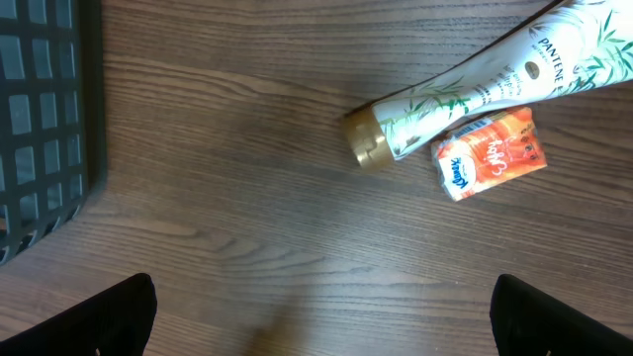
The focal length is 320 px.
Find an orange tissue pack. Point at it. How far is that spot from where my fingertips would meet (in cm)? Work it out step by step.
Where the fingertips would meet: pixel (314, 292), depth ≈ 9.5 cm
Orange tissue pack: pixel (491, 152), depth ≈ 23.3 cm
Ahead = object depth - fingertip depth = 23.3 - 9.5 = 13.8 cm
Right of the fingertips ≈ 12.7 cm
Down from the fingertips ≈ -5.3 cm
Total distance = √(ahead² + right² + down²) = √(13.8² + 12.7² + (-5.3)²) = 19.5 cm
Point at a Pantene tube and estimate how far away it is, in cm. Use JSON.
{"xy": [566, 55], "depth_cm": 19.9}
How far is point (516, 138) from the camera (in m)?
0.23
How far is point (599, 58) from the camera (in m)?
0.20
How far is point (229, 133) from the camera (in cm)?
30.0
